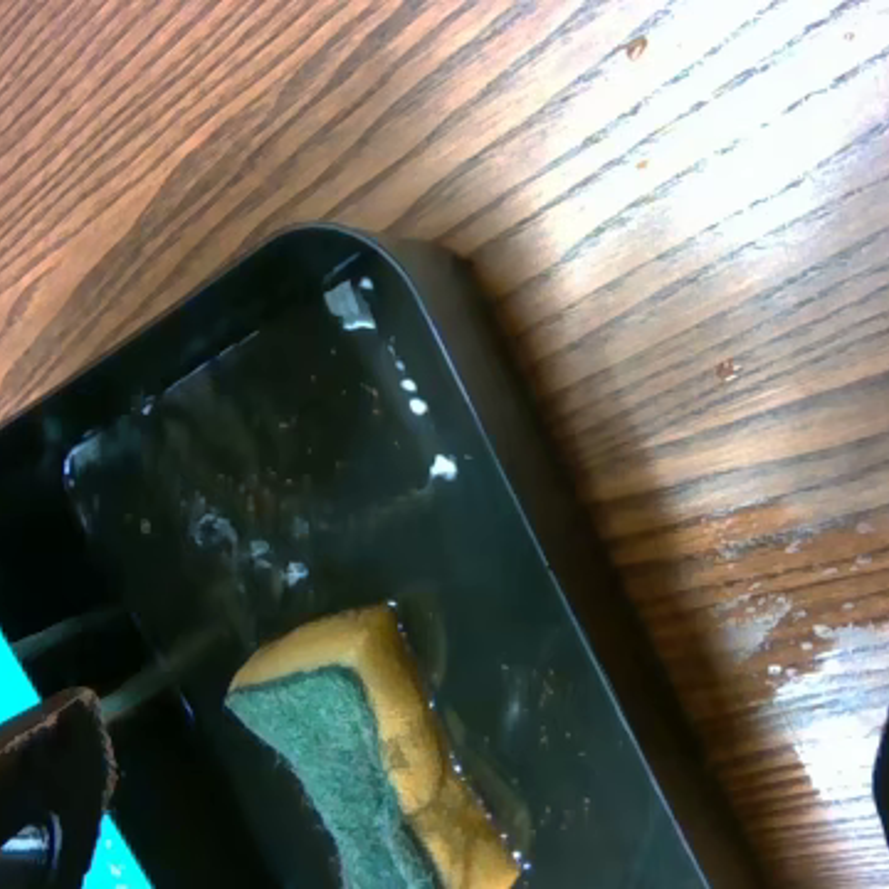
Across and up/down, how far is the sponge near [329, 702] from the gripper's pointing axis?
43mm to the left and 80mm down

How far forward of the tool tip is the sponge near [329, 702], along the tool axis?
92mm

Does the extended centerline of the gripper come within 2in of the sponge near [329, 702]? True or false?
false

